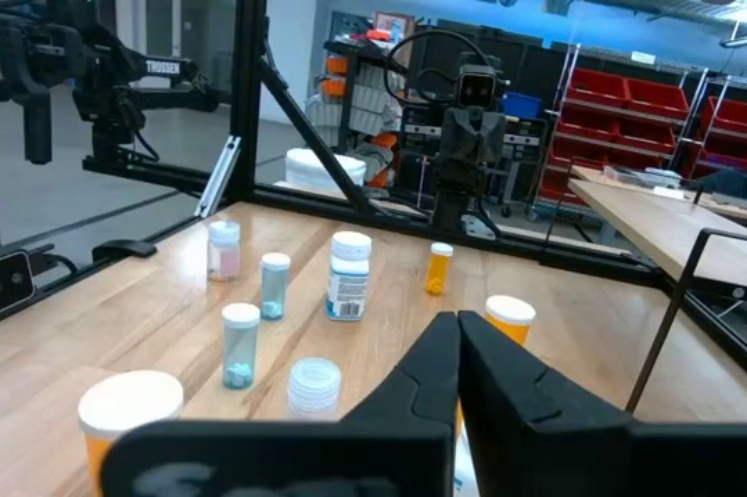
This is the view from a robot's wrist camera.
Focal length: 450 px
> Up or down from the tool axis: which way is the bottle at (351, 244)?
Down
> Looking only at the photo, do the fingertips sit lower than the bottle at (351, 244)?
Yes
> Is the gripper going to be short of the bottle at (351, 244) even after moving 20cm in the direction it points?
Yes
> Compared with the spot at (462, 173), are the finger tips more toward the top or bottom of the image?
Bottom
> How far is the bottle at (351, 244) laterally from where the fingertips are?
69mm left
